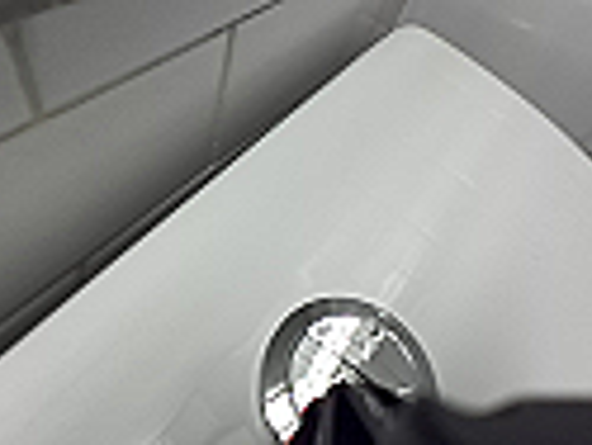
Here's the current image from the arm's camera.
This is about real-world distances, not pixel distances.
From the spot at pixel (2, 163) to the spot at pixel (149, 404) it is 0.125 metres.
The vector from the spot at pixel (196, 324) to the spot at pixel (111, 319) has a length of 0.042 metres.
Between the spot at pixel (134, 258) and the spot at pixel (92, 149), the one more in the foreground is the spot at pixel (92, 149).
The distance of the spot at pixel (101, 347) from the spot at pixel (92, 149) is about 0.094 metres.
The spot at pixel (2, 163) lies at roughly 0.157 metres from the camera.
Judging by eye, the spot at pixel (101, 347) is 0.197 metres from the camera.
The spot at pixel (111, 319) appears at a camera distance of 0.204 metres.
